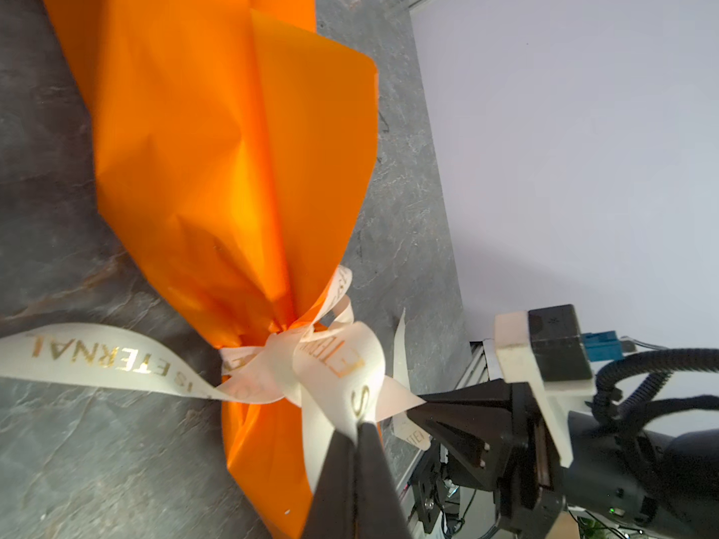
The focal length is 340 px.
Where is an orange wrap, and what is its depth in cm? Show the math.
Position in the image: (232, 105)
Opposite edges: (95, 164), (376, 84)
Apparent size = sqrt((376 - 95)^2 + (164 - 84)^2) = 292 px
True size: about 12.1 cm
Depth = focal length * true size / apparent size = 340 * 12.1 / 292 = 14.1 cm
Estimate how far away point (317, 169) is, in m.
0.153
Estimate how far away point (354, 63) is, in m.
0.131
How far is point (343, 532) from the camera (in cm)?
6.0
